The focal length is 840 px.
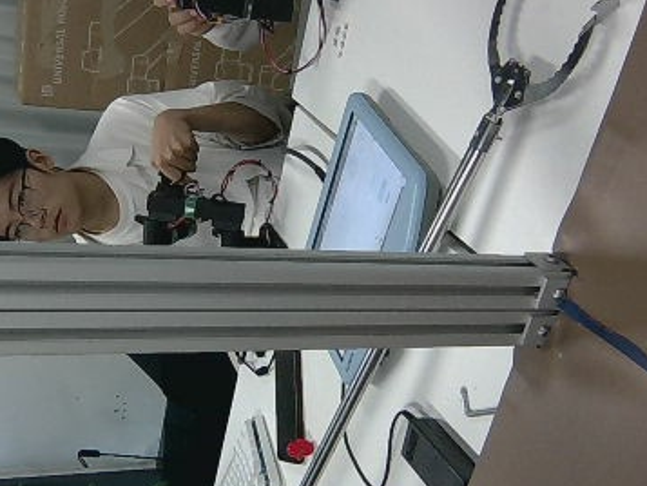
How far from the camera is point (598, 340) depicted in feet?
1.96

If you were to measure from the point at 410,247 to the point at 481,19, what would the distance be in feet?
0.78

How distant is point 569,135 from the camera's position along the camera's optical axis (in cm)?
73.8

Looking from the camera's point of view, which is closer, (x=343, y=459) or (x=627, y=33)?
(x=627, y=33)

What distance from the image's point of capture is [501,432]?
687 mm

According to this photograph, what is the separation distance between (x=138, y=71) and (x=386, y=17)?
6.644ft

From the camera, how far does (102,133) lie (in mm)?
1561

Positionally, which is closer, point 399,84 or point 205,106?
point 399,84

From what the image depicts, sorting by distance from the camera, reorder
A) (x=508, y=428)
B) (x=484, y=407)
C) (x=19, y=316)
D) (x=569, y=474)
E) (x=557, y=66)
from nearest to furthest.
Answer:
1. (x=19, y=316)
2. (x=569, y=474)
3. (x=508, y=428)
4. (x=557, y=66)
5. (x=484, y=407)

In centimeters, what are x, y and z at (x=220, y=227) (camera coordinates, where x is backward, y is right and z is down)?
(-124.3, -15.3, -2.3)

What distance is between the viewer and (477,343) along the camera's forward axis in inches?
23.97

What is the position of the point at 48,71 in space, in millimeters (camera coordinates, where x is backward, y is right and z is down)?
(-2779, -930, -581)

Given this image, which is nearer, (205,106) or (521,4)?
(521,4)

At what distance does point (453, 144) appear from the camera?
887 mm

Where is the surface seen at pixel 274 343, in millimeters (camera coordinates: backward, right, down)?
(-539, -31, 64)

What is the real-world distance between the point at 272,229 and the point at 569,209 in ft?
2.39

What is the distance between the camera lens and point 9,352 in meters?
0.47

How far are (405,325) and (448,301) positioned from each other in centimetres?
3.4

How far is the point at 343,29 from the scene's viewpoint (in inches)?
43.98

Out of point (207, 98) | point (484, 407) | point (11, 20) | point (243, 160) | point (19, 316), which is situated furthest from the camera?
point (11, 20)

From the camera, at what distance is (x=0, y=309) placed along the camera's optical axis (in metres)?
0.45

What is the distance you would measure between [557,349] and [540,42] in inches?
11.56

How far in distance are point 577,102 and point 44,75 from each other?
2393 millimetres
